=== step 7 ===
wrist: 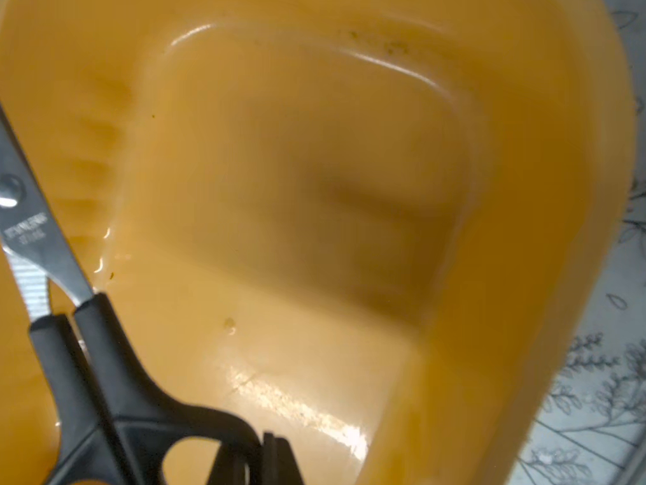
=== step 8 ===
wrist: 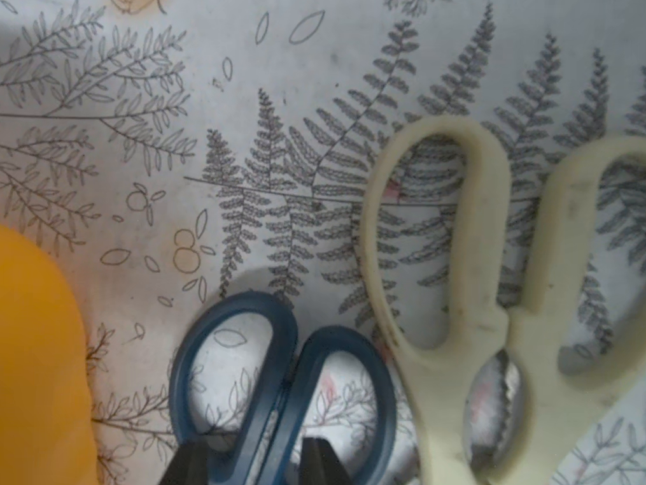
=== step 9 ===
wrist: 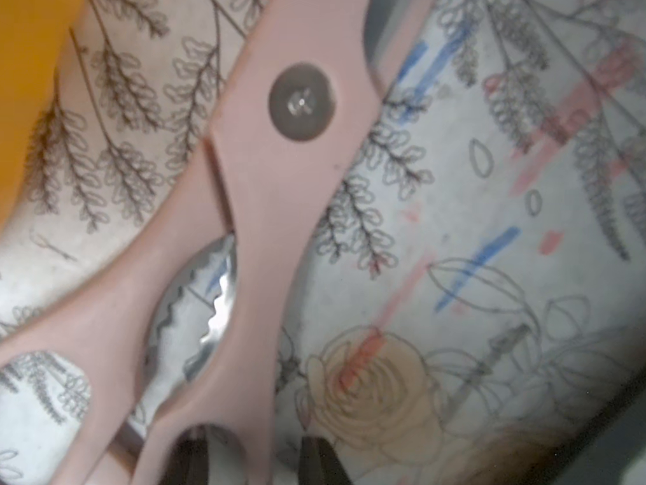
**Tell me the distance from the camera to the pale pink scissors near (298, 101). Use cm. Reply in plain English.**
Approximately 6.9 centimeters.

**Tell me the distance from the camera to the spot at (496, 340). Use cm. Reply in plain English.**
About 9.6 centimeters from the camera.

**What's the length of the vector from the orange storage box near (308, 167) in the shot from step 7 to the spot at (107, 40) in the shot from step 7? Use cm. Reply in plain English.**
~8.5 centimeters

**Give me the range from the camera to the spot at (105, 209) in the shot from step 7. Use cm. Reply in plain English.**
About 17.1 centimeters.

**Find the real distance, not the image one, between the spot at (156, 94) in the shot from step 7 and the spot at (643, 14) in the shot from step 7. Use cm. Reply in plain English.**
Around 16.2 centimeters.

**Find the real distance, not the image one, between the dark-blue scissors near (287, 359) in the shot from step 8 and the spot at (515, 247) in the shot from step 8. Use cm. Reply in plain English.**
Estimated: 7.2 centimeters.

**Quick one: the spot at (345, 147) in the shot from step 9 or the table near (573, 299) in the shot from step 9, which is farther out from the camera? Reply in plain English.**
Farther: the table near (573, 299) in the shot from step 9

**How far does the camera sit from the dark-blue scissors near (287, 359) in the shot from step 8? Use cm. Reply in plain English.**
Maybe 12.9 centimeters.

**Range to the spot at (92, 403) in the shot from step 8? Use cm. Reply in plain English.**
The depth is 13.5 centimeters.

